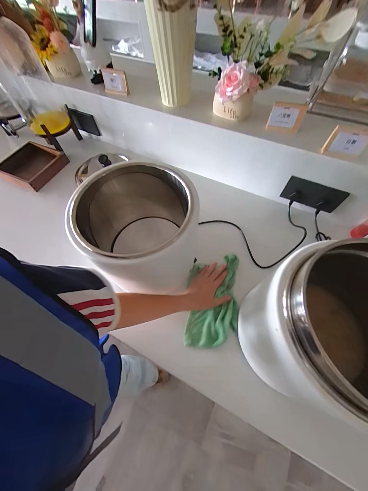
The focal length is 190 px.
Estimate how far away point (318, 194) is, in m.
0.601
